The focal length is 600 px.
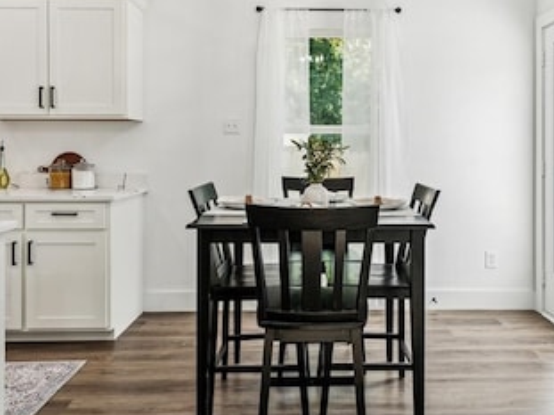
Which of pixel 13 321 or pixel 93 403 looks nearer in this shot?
pixel 93 403

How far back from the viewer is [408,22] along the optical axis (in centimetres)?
430

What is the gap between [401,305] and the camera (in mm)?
2942

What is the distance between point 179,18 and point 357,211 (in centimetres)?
286

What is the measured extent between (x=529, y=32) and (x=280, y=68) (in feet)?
6.19

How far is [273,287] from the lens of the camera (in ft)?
8.50

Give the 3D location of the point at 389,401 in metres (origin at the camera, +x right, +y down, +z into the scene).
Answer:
(0.54, 0.91, 2.91)

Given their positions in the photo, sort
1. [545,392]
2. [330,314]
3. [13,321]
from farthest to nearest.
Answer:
[13,321] → [545,392] → [330,314]

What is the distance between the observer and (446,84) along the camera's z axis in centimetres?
433

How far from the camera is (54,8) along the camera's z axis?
401cm

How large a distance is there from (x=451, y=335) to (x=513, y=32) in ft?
7.39

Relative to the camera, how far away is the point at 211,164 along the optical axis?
4465mm

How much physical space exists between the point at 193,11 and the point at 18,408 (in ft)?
9.17

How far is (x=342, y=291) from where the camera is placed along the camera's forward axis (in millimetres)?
2378

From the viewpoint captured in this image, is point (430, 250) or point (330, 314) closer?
point (330, 314)

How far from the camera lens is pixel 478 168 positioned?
438 centimetres

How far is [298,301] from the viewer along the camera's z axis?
7.92ft

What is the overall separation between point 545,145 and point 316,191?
2333mm

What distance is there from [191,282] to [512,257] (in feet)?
7.81

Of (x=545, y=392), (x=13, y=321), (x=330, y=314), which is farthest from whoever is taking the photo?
(x=13, y=321)

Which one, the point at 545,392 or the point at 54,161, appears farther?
the point at 54,161

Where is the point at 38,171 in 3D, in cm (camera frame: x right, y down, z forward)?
(-169, -27, 446)

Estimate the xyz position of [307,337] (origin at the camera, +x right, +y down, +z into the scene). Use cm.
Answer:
(12, 47, 227)
